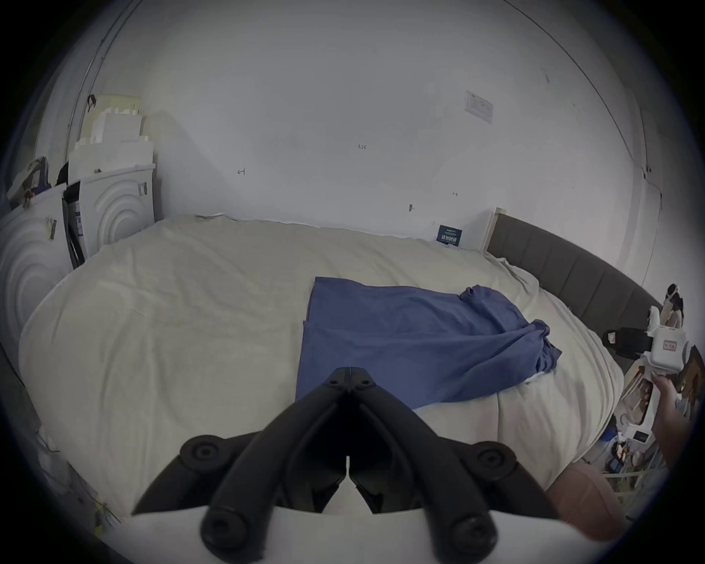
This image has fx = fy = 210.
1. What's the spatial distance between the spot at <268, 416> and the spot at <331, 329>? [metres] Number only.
0.187
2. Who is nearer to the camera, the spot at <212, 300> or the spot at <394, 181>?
spot at <212, 300>
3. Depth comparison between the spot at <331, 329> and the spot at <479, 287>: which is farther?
spot at <479, 287>
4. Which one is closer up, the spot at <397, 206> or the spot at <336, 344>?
spot at <336, 344>
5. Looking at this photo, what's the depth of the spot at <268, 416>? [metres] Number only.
0.209
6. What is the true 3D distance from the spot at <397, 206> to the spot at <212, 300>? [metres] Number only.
1.043
